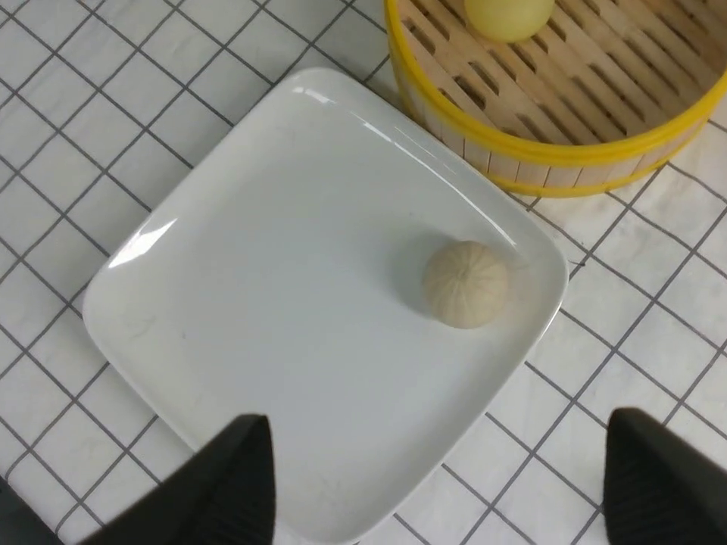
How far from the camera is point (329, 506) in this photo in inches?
15.66

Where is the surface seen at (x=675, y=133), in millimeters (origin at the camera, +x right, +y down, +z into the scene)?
(173, -77, 378)

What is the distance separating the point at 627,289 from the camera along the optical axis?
16.38 inches

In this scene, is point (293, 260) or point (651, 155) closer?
point (651, 155)

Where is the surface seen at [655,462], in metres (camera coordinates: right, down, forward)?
(0.042, 0.027, 0.097)

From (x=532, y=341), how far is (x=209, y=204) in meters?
0.226

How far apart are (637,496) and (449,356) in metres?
0.313

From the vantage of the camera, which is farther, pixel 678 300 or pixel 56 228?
pixel 56 228

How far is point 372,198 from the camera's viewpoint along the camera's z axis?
44.6 centimetres

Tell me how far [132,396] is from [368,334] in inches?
6.09

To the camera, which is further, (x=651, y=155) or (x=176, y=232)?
(x=176, y=232)

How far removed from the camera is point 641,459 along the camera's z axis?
0.333 feet

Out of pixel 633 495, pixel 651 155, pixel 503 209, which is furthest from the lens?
pixel 503 209

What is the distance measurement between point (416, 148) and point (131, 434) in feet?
0.835

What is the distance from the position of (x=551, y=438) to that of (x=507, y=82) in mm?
222

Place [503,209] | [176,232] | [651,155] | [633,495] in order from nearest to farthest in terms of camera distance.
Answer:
[633,495], [651,155], [503,209], [176,232]

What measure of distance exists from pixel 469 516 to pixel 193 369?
190 millimetres

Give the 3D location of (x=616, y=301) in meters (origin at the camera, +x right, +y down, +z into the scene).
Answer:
(0.155, 0.018, 0.415)

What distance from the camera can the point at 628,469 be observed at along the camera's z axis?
107 millimetres

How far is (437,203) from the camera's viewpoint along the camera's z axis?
1.437 feet

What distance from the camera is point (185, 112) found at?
19.25 inches

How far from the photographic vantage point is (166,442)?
0.430m

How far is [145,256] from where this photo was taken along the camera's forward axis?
0.449m
